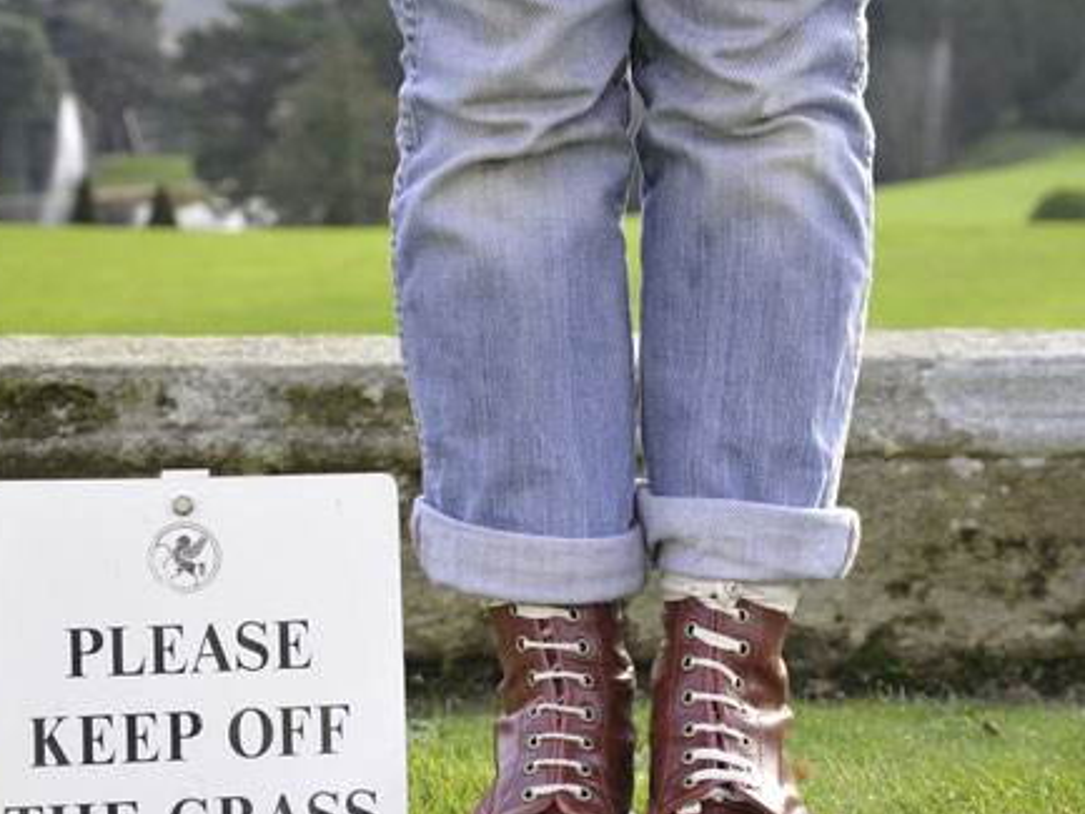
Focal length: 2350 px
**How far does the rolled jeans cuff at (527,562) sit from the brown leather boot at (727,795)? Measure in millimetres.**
Roughly 166 millimetres.

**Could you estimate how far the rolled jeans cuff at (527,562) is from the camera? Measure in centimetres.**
It's about 127.9 centimetres away.

